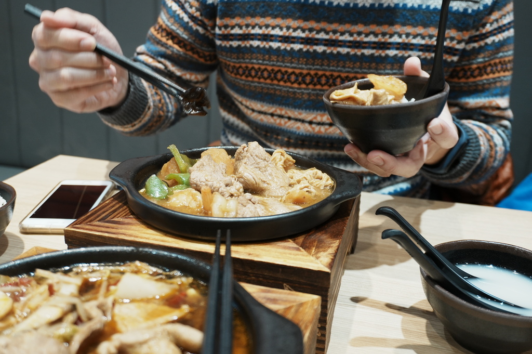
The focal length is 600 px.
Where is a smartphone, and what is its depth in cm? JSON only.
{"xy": [65, 205], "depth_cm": 61.9}
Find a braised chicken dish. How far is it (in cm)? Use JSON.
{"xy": [237, 183], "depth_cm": 53.1}
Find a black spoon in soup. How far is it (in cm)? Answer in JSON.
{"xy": [437, 261], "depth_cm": 45.7}
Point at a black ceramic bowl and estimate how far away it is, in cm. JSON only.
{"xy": [237, 225], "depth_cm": 45.6}
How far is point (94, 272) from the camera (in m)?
0.39
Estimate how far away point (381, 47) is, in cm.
76.4
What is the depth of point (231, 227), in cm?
45.7
